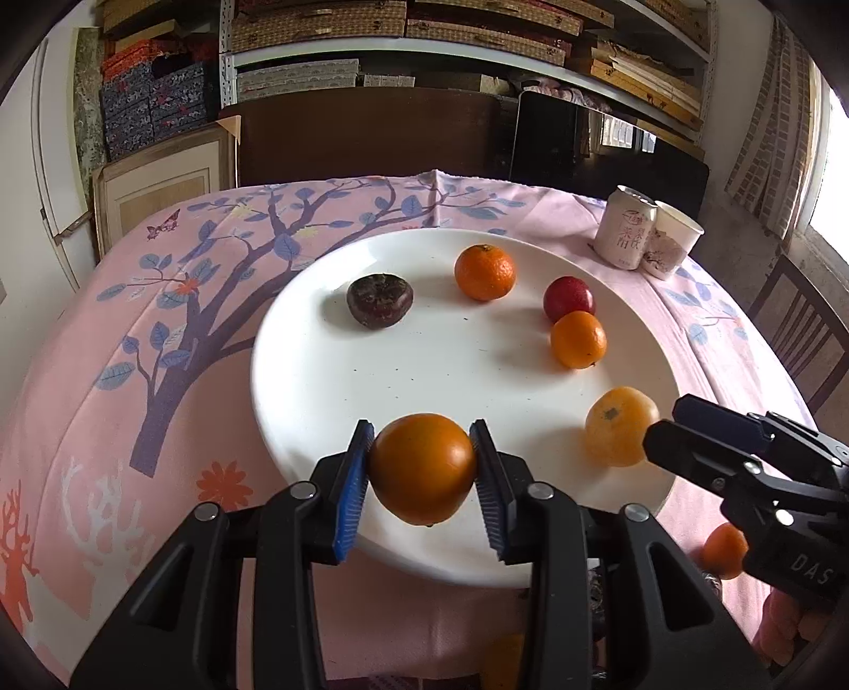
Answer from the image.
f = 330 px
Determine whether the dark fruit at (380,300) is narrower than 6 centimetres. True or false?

True

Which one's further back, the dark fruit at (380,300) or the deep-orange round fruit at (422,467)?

The dark fruit

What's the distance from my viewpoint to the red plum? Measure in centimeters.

20.5 centimetres

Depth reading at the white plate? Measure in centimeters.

19.2 centimetres

